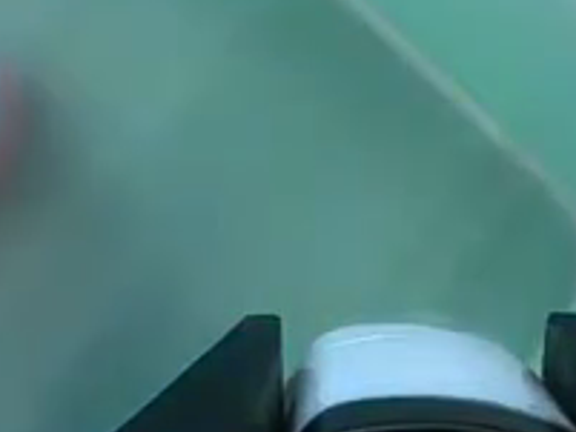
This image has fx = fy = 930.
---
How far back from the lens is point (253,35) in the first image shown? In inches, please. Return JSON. {"result_in": 6.6}
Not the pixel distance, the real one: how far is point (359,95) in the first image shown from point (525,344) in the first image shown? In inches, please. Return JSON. {"result_in": 2.2}
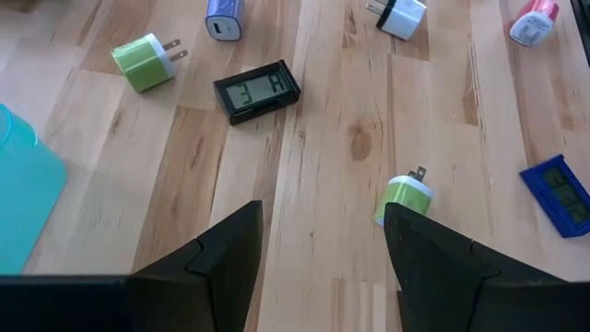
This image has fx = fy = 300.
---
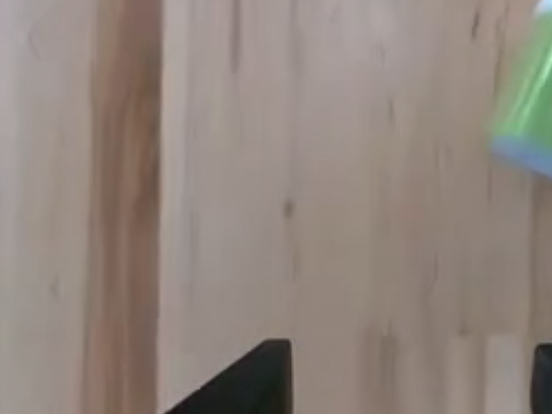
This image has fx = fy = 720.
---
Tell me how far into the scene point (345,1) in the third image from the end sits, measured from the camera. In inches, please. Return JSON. {"result_in": 6.7}
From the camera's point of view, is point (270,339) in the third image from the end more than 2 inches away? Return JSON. {"result": true}
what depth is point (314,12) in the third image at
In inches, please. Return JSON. {"result_in": 6.8}
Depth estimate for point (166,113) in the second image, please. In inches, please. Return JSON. {"result_in": 9.4}
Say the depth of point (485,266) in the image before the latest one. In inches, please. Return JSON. {"result_in": 2.4}
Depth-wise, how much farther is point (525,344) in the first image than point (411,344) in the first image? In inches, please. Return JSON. {"result_in": 3.2}
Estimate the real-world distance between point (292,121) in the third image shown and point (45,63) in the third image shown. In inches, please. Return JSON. {"result_in": 2.4}
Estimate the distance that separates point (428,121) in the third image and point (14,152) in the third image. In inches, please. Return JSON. {"result_in": 3.9}
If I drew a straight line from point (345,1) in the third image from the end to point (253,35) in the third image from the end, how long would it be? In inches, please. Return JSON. {"result_in": 0.7}
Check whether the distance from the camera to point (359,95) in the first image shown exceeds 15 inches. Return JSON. {"result": false}
